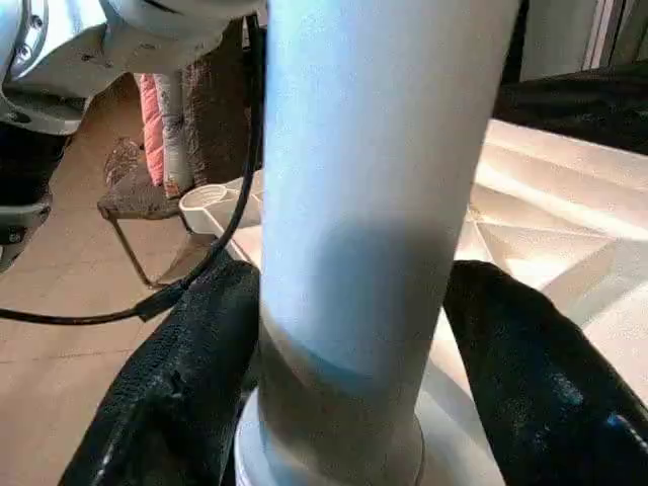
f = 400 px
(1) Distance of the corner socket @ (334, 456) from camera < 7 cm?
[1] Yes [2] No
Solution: 2
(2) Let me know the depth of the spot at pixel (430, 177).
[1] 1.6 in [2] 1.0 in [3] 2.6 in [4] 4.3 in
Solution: 3
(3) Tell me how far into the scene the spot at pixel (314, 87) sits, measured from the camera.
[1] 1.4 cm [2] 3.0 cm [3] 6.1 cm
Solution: 3
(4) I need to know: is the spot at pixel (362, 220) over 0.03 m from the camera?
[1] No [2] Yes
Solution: 2
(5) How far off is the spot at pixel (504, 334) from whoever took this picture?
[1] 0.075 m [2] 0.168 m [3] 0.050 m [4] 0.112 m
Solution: 1
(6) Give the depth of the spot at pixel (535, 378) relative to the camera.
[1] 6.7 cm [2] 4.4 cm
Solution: 1
